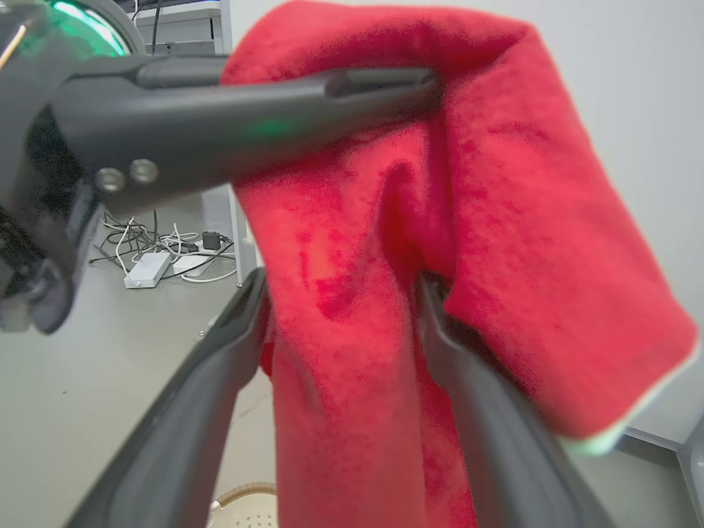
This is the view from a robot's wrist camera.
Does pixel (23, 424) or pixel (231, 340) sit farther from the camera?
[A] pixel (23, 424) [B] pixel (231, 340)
A
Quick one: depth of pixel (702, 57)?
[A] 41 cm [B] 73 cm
A
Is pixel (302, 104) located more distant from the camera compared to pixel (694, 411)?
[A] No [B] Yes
A
